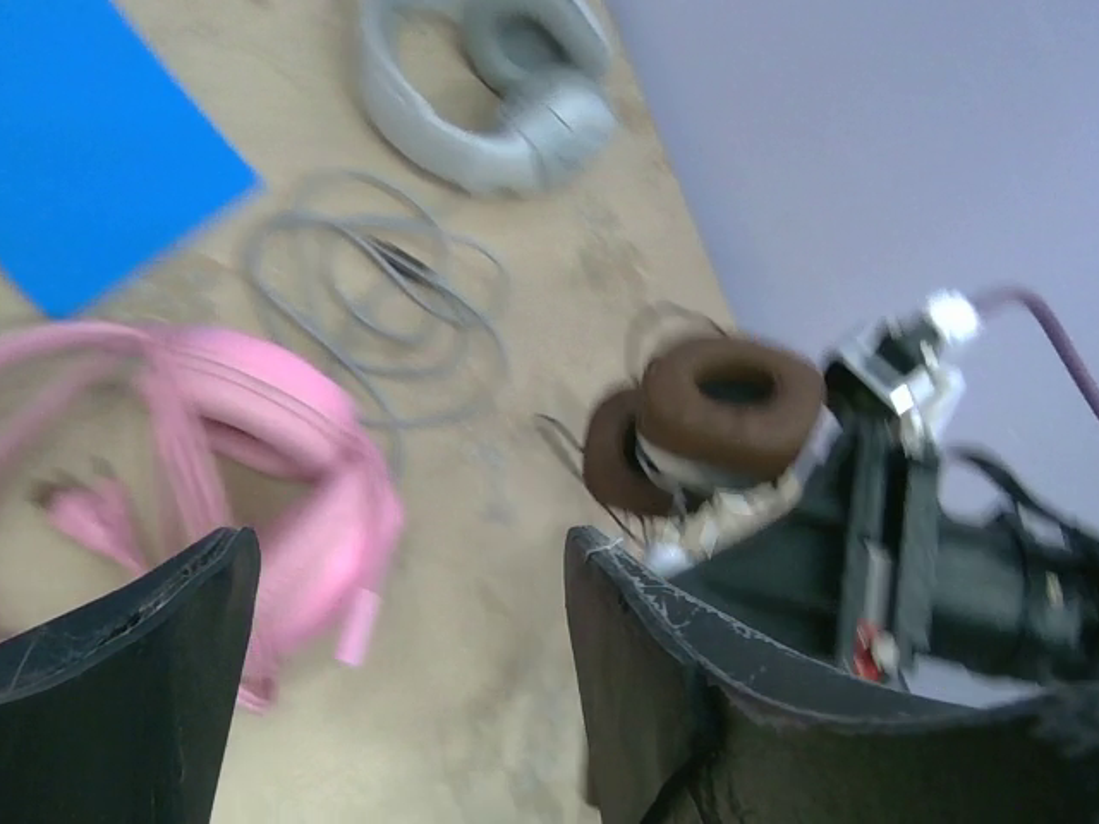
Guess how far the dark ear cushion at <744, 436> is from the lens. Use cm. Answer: 29.4 centimeters.
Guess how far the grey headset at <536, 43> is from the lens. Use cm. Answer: 56.9 centimeters.
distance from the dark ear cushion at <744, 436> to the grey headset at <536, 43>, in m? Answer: 0.408 meters.
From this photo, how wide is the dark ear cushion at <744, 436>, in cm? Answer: 6.9 centimeters.
